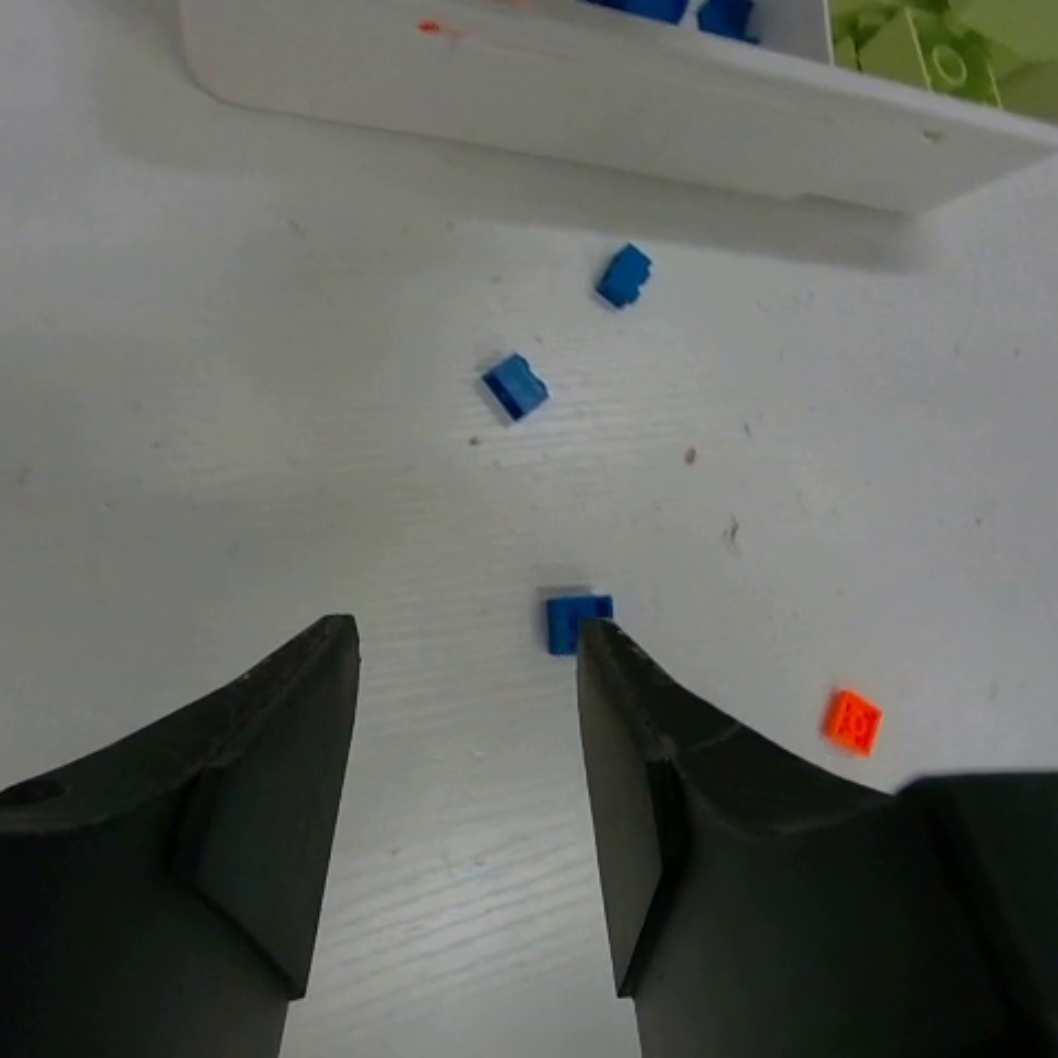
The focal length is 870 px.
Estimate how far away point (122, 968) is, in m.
0.061
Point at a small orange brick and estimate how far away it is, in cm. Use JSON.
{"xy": [851, 726], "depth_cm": 27.1}
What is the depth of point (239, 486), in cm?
21.2
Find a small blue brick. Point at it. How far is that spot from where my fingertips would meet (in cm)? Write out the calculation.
Where the fingertips would meet: at (478, 635), depth ≈ 14.9 cm
Small blue brick: at (514, 384), depth ≈ 23.7 cm
Forward = object depth − fingertip depth = 23.7 − 14.9 = 8.8 cm
Right of the fingertips ≈ 0.7 cm
Down from the fingertips ≈ -5.9 cm
Straight-line distance = √(forward² + right² + down²) = √(8.8² + 0.7² + (-5.9)²) = 10.6 cm
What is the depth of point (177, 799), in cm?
7.2
